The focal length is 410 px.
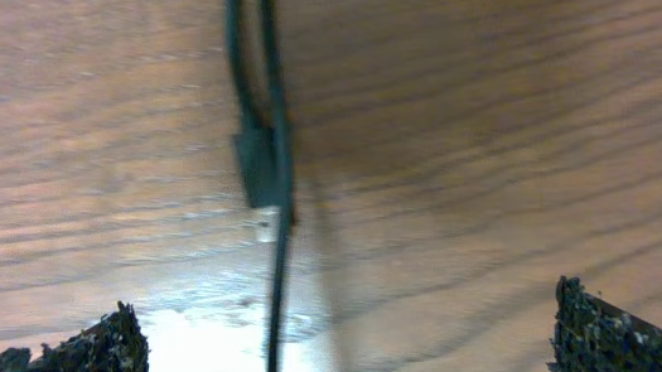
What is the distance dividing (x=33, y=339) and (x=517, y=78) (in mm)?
207

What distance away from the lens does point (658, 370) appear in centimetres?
6.3

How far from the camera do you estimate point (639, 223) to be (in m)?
0.15

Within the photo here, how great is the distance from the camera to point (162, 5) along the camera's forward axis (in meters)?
0.15

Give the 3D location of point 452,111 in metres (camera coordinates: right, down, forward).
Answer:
(0.044, -0.027, 0.148)

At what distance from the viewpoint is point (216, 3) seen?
147 millimetres

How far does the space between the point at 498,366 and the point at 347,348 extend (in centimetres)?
5.9

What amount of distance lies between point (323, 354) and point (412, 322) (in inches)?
1.43

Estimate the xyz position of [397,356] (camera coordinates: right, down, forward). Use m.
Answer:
(0.026, 0.065, 0.155)

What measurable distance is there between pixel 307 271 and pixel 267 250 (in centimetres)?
1.7

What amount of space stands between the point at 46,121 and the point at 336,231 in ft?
0.37

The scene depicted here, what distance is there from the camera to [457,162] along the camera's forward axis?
5.88 inches

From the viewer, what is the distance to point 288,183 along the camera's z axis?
0.495ft

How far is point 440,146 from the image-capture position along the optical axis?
0.15 m

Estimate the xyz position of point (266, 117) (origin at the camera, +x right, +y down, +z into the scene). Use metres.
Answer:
(-0.023, -0.025, 0.150)

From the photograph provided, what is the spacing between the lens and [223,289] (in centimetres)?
15.4

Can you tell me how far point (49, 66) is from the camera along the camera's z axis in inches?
5.90

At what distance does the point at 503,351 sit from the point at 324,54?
0.427 feet
